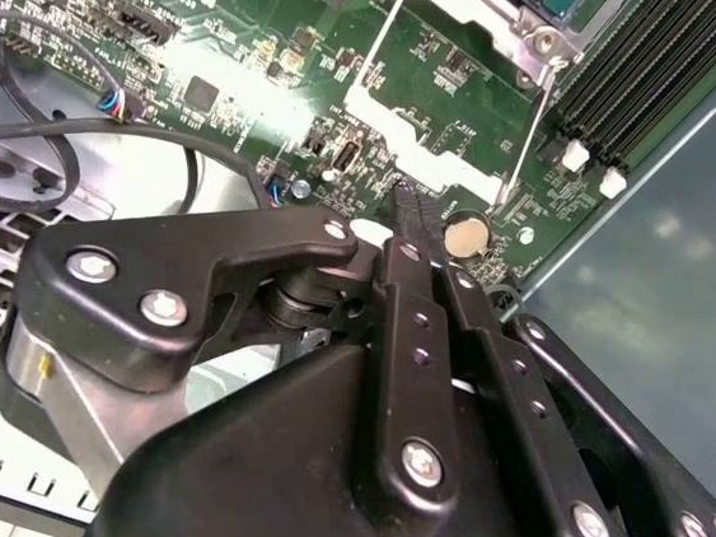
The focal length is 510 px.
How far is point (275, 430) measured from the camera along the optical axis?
0.066 meters

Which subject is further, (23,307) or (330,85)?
(330,85)

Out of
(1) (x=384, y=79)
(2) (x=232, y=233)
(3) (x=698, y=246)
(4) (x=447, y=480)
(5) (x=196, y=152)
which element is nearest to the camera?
(4) (x=447, y=480)

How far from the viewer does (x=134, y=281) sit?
0.072 meters

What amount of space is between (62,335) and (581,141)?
184 mm

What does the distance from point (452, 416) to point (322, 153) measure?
0.151m

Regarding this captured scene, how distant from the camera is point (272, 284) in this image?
0.110 metres

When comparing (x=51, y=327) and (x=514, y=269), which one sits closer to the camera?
(x=51, y=327)

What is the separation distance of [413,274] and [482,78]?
0.110 meters

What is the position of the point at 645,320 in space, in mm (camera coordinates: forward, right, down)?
(170, 98, 18)

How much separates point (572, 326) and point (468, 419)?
0.130m

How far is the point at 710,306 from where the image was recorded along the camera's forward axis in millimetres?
151

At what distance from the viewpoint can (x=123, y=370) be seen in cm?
6.7

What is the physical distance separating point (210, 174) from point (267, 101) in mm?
50

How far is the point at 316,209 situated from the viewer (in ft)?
0.389

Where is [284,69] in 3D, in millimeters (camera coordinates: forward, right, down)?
(187, -27, -74)

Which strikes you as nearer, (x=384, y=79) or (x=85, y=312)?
(x=85, y=312)

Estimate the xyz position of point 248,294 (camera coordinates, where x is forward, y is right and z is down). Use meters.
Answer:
(0.100, -0.022, 0.005)

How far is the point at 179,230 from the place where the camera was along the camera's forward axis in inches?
3.46

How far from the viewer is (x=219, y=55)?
18.4cm

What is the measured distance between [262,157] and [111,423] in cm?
15.6

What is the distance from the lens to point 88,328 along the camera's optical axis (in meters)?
0.066

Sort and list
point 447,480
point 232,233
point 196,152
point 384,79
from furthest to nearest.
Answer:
point 196,152
point 384,79
point 232,233
point 447,480
